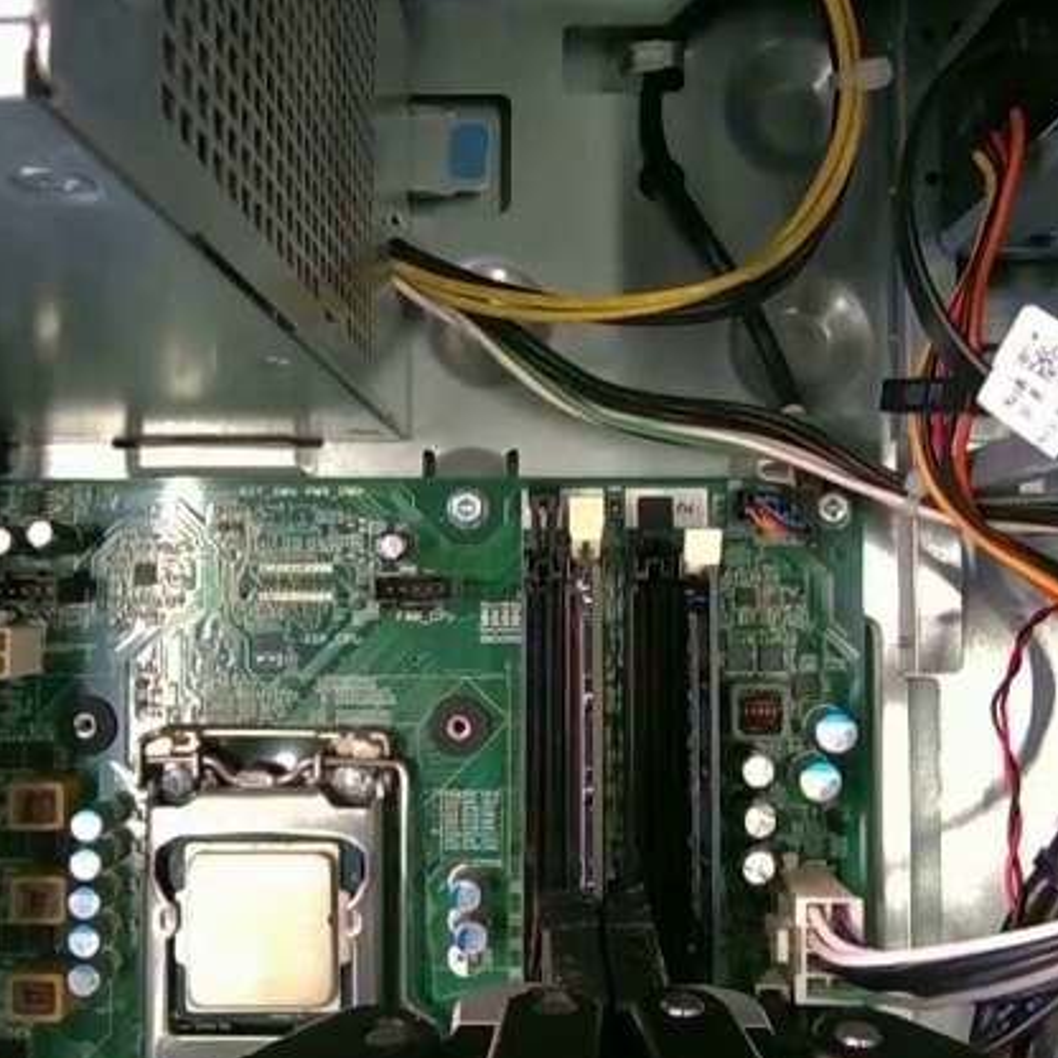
### the square processor socket @ (263, 906) how wide
0.031 meters

